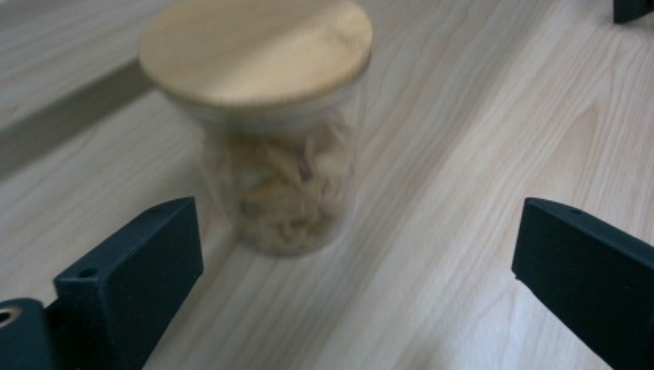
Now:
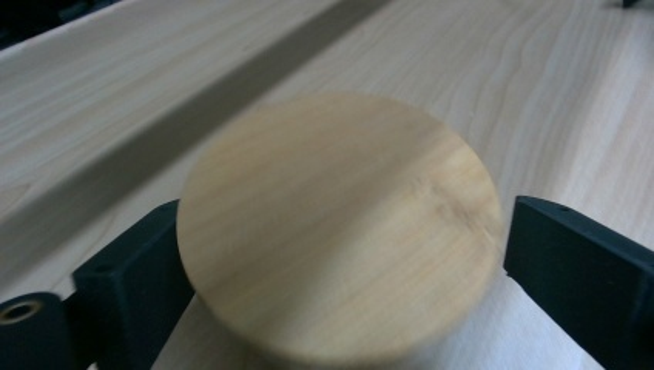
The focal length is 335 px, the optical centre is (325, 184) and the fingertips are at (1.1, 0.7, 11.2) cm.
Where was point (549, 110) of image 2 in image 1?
[485, 53]
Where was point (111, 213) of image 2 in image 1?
[93, 128]
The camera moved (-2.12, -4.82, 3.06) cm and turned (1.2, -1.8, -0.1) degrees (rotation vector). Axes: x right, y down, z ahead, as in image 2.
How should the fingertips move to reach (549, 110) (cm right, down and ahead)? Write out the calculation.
Match in image 1: (485, 53)
Lens distortion: small
Corrected for the turn = (485, 53) rotated by (-1.2, 1.8, 0.1) degrees = (497, 59)
Disparity in x = 497 - 549 = -52 px
Pixels from centre = 497 - 325 = 172 px
Depth = (focal length × move right - pixels from centre × move ahead) / disparity = (335 × (-2.12) - 172 × 3.06) / (-52) = (-710.2 - 526.32) / (-52) = -1236.52 / (-52) = 23.8 cm
Right of the camera ≈ 16.1 cm
Down from the camera ≈ -5.3 cm
From the fingertips = (right, down, depth) - fingertips = (16.1, -5.3, 23.8) - (1.1, 0.7, 11.2) = (15.0, -6.0, 12.6) cm
Would the fingertips close on that exact spot? no
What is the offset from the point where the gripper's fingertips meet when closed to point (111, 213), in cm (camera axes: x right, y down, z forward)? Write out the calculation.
Match in image 1: (93, 128)
Lens distortion: small
Corrected for the turn = (93, 128) rotated by (-1.2, 1.8, 0.1) degrees = (109, 136)
Disparity in y = 136 - 213 = -77 px
Pixels from centre = 136 - 184 = -48 px
Depth = (focal length × move down - pixels from centre × move ahead) / disparity = (335 × (-4.82) - (-48) × 3.06) / (-77) = (-1614.7 - (-146.88)) / (-77) = -1467.82 / (-77) = 19.1 cm
Right of the camera = (x - centre x) × depth / focal length = (111 - 325) × 19.1 / 335 = -12.2 cm
Down from the camera = (y - centre y) × depth / focal length = (213 - 184) × 19.1 / 335 = 1.7 cm
From the fingertips = (right, down, depth) - fingertips = (-12.2, 1.7, 19.1) - (1.1, 0.7, 11.2) = (-13.3, 1.0, 7.9) cm
Would the fingertips close on that exact spot? no
